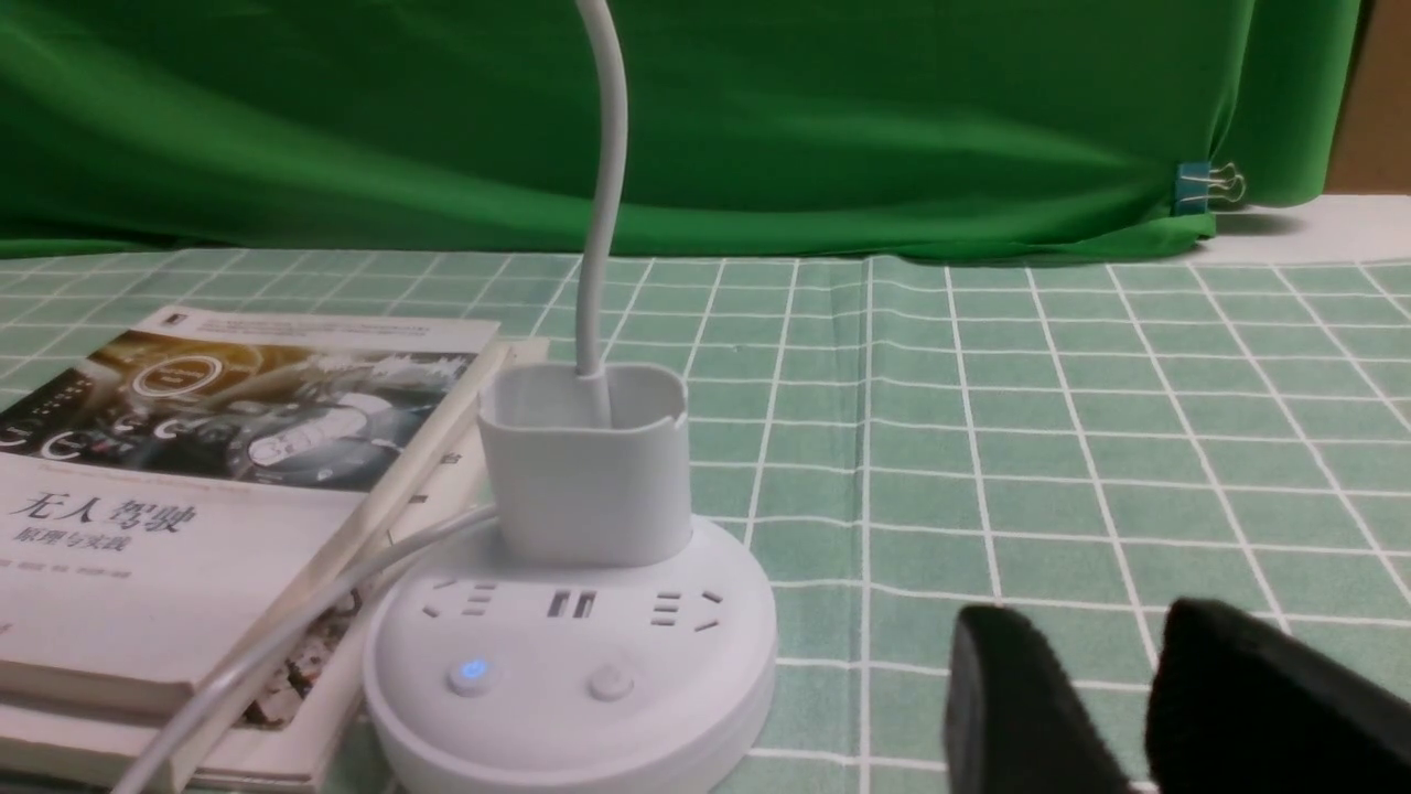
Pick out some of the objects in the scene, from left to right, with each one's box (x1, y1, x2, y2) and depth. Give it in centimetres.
1. green cloth: [0, 0, 1358, 260], 63.3 cm
2. book: [0, 307, 505, 720], 38.7 cm
3. book: [0, 340, 548, 794], 32.4 cm
4. green cloth: [0, 250, 1411, 794], 46.4 cm
5. white power adapter: [112, 0, 777, 794], 32.2 cm
6. white round power strip: [364, 517, 777, 794], 30.5 cm
7. black binder clip: [1174, 161, 1247, 215], 63.0 cm

